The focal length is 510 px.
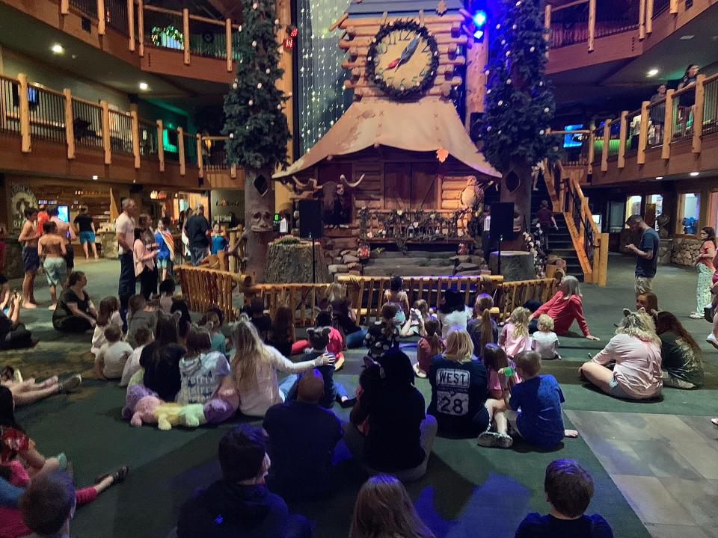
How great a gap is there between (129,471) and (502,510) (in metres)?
2.74

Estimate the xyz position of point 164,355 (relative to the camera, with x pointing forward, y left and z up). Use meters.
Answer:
(4.88, 1.84, -0.82)

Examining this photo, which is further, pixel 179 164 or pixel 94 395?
pixel 179 164

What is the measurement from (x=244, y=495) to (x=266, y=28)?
12.8m

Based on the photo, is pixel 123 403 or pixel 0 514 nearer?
pixel 0 514

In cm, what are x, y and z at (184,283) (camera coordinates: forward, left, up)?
(959, 326, -27)

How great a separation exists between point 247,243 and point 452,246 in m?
5.46

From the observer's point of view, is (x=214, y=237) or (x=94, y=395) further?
(x=214, y=237)

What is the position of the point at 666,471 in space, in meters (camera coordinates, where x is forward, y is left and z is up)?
(3.93, -2.35, -1.55)

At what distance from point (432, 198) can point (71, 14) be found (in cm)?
1087

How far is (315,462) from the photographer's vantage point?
3.41 meters

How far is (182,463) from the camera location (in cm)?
405

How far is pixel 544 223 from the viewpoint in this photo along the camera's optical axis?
14.3 meters

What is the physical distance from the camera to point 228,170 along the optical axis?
67.4 feet

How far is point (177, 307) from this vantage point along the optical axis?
6.23 meters

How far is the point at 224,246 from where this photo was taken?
14570 millimetres

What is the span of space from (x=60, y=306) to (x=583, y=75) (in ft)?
60.3

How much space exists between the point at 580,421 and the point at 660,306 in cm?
644

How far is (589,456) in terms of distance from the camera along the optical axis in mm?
4156

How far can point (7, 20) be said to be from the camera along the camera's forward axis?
40.8 ft

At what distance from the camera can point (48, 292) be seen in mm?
11320

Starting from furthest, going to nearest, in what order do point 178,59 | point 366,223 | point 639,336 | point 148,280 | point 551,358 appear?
point 178,59, point 366,223, point 148,280, point 551,358, point 639,336

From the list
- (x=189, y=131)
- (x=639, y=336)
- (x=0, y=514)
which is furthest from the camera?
(x=189, y=131)
